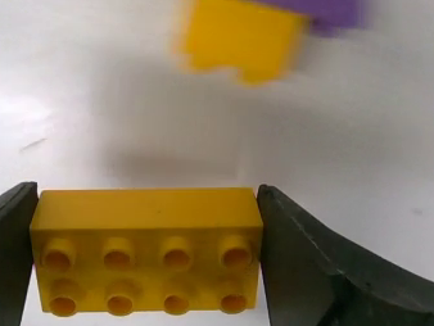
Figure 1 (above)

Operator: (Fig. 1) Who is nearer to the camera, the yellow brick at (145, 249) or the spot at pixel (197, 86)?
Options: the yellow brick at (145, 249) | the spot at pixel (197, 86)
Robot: the yellow brick at (145, 249)
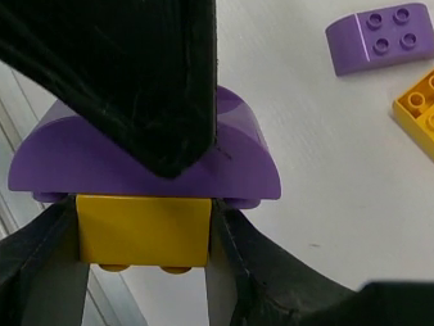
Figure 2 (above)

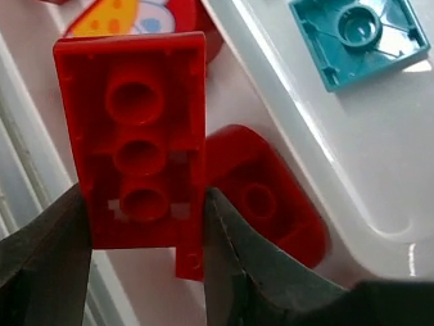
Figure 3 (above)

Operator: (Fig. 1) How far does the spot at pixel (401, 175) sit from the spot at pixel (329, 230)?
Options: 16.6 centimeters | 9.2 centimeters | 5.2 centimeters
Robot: 9.2 centimeters
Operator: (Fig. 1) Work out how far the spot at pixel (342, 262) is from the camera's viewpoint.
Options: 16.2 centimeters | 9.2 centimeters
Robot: 9.2 centimeters
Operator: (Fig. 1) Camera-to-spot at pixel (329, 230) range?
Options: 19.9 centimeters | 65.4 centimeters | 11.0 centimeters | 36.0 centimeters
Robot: 11.0 centimeters
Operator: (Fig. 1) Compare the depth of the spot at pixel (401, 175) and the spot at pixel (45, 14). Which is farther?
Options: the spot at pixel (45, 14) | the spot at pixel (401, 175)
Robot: the spot at pixel (401, 175)
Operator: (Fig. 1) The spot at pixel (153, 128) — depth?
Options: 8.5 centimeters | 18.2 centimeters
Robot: 18.2 centimeters
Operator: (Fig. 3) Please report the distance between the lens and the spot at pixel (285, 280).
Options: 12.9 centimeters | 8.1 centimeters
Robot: 8.1 centimeters
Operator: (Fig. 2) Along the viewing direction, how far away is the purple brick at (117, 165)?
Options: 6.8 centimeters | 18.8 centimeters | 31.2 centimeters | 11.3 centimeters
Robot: 11.3 centimeters
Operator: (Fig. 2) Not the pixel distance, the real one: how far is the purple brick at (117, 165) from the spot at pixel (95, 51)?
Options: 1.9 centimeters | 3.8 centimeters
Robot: 3.8 centimeters
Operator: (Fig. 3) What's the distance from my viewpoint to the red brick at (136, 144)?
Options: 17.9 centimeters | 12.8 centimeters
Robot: 12.8 centimeters
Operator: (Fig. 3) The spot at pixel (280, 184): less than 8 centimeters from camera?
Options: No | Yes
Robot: No
